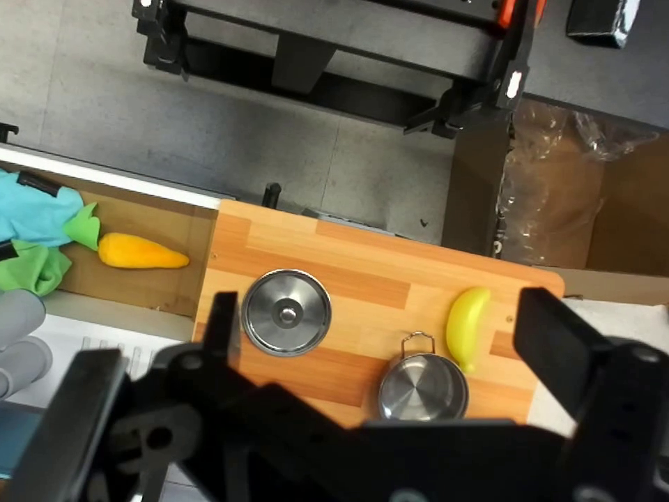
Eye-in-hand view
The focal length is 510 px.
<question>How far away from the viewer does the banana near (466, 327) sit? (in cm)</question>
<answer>59.3</answer>
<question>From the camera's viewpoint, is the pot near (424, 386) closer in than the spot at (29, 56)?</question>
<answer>Yes.</answer>
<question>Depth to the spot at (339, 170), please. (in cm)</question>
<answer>118.1</answer>
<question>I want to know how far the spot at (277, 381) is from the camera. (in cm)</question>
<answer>57.6</answer>
